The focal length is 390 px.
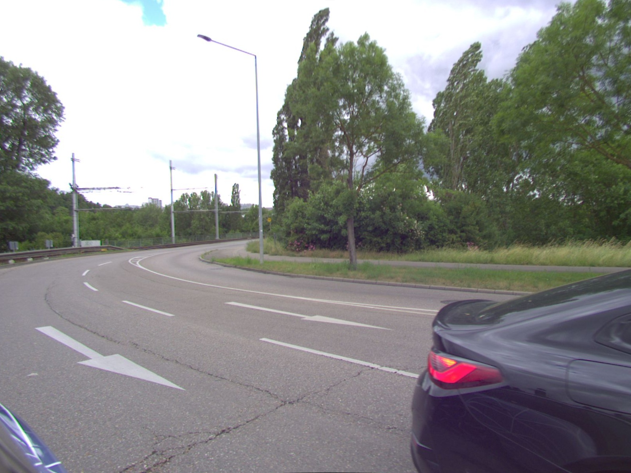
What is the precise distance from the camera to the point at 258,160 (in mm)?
21374

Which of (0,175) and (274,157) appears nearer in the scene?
(274,157)

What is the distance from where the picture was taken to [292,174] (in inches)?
2011

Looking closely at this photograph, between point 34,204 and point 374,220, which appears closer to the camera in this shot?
point 374,220

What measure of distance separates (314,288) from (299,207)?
16.5m

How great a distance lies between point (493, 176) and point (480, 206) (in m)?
13.2

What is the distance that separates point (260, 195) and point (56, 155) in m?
53.4

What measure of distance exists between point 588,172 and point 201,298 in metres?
34.2

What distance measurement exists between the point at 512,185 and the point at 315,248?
18.7m

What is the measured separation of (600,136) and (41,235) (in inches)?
2230

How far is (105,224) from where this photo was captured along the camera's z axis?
68400mm

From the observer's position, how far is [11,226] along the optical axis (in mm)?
50510

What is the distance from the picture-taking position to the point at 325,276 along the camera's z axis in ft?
52.1

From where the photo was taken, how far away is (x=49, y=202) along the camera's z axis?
55815 millimetres

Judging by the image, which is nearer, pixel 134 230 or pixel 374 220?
pixel 374 220

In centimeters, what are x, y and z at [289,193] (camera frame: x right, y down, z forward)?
(-302, -491, 4650)

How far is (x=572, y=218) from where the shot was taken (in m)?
38.2

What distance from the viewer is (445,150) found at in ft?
50.1

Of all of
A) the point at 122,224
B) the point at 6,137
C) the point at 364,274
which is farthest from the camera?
the point at 122,224

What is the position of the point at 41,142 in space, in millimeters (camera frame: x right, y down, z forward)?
(-37029, -12348, 54971)

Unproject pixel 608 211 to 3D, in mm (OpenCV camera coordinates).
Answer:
(26225, -2149, 34074)

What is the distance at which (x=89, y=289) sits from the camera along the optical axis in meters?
13.7

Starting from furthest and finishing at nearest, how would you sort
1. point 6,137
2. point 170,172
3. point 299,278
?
point 170,172
point 6,137
point 299,278
